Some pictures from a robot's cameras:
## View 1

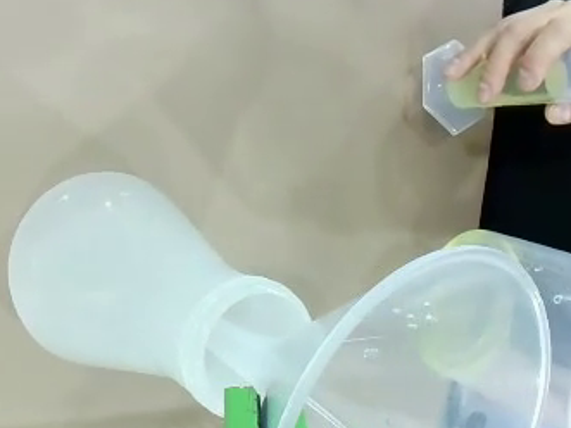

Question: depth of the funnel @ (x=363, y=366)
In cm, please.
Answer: 17.5 cm

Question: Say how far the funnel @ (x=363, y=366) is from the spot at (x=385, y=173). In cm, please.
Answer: 29.5 cm

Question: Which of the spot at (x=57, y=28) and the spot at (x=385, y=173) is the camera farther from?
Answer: The spot at (x=385, y=173)

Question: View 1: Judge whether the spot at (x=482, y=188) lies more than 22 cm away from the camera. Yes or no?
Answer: Yes

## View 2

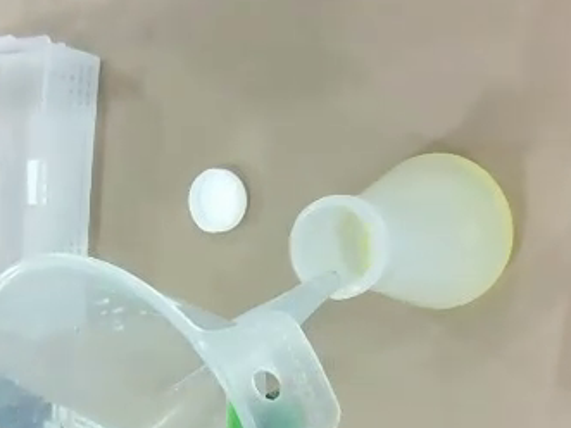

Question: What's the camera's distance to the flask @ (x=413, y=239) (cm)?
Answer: 29.4 cm

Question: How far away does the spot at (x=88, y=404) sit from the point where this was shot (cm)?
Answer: 17.8 cm

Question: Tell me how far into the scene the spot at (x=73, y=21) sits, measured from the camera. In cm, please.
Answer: 62.5 cm

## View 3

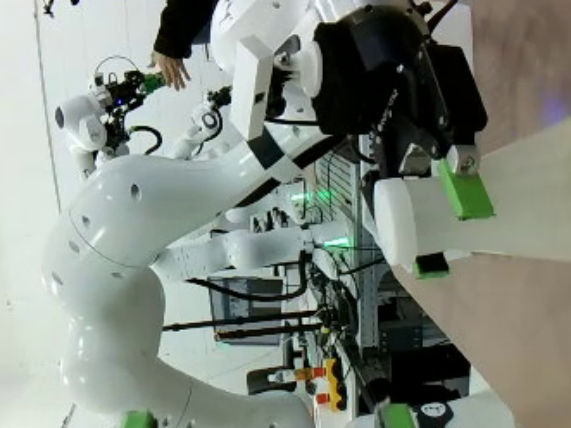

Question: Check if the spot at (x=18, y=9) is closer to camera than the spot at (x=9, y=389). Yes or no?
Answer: Yes

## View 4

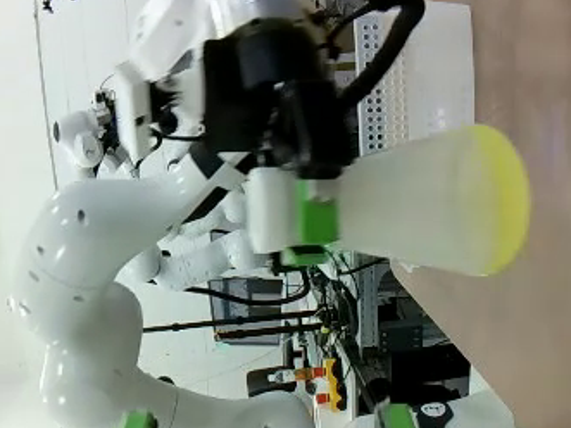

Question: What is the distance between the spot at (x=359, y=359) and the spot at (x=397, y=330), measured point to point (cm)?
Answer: 16.2 cm

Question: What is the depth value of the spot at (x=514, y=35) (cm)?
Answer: 51.6 cm

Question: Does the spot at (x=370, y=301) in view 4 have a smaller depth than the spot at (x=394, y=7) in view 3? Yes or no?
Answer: No

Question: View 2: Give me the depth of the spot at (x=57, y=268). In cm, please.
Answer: 15.1 cm

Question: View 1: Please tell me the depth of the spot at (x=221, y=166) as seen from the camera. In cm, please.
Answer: 37.8 cm

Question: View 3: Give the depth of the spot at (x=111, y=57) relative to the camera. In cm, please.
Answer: 384.8 cm

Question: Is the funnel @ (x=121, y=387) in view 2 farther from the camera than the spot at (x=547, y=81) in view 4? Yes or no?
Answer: No

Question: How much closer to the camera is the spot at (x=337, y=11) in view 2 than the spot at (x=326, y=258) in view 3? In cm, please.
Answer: 148.6 cm

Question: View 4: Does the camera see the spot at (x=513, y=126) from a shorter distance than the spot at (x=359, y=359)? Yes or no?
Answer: Yes

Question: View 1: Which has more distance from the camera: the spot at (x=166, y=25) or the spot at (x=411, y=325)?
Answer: The spot at (x=166, y=25)

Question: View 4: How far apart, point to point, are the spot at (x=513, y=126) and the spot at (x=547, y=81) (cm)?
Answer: 7.4 cm

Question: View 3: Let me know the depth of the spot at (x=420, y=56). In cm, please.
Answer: 37.9 cm

